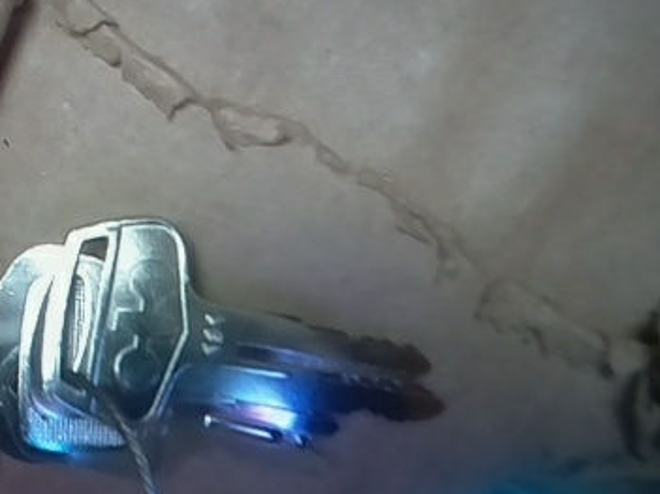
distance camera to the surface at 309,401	9.1 cm
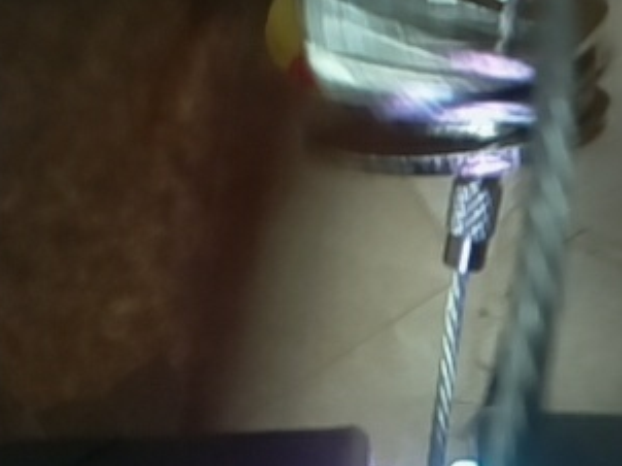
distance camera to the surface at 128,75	17.2 cm
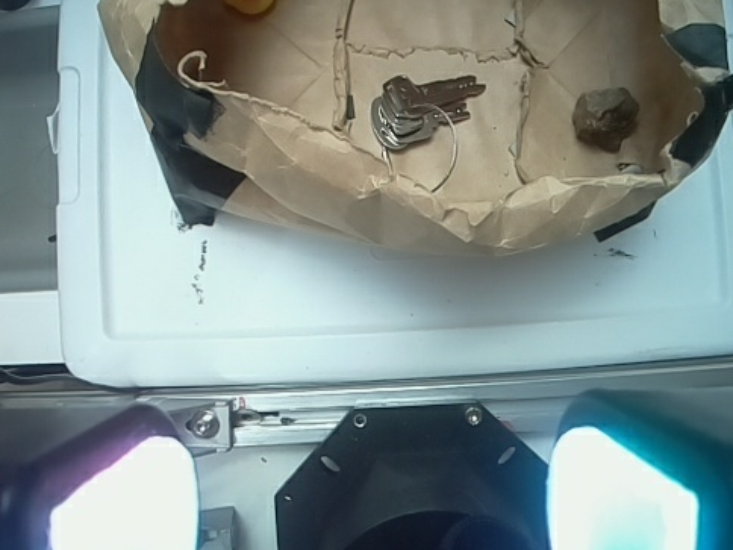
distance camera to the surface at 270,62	28.3 cm
